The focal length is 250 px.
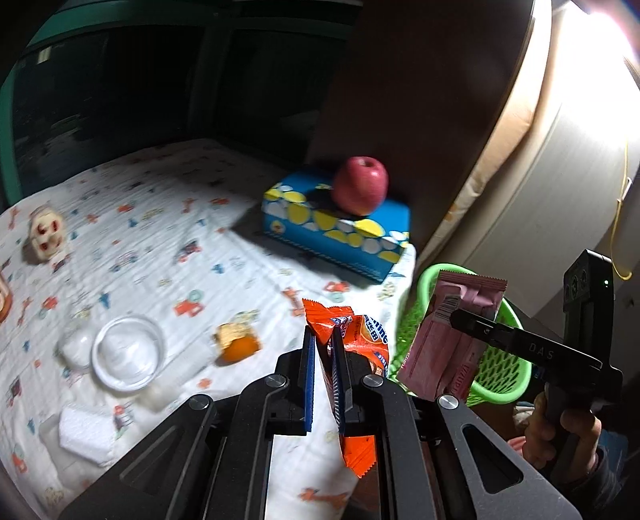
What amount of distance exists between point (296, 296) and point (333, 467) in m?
0.221

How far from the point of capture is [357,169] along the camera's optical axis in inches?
12.26

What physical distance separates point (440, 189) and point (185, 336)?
1.530 feet

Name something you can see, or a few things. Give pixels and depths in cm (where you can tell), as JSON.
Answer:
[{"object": "orange snack wrapper", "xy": [351, 348]}, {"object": "basket", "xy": [495, 376], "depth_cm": 34.5}, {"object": "patterned cloth", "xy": [160, 224], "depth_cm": 35.7}, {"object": "clear plastic lid", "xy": [128, 352]}, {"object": "pink wrapper", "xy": [440, 348], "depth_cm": 20.4}, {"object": "red apple", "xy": [359, 186], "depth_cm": 31.2}]

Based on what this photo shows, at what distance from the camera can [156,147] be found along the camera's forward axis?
20.43 inches

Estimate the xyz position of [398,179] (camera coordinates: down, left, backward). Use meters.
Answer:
(-0.173, -0.148, -0.422)

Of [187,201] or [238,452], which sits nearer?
[238,452]

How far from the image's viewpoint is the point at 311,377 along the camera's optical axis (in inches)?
3.30

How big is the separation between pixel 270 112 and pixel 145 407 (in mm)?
699

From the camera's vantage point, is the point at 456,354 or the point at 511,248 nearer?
the point at 456,354

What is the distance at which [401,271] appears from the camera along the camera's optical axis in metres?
0.417

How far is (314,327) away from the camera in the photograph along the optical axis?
4.90 inches

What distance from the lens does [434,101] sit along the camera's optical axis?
31.2 centimetres

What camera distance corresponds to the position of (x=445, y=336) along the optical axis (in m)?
0.203

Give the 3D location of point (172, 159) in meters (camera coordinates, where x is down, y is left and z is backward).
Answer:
(-0.292, 0.382, -0.510)

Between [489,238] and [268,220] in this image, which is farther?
[489,238]

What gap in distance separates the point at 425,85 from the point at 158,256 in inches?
20.22

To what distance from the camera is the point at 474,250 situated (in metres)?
0.645
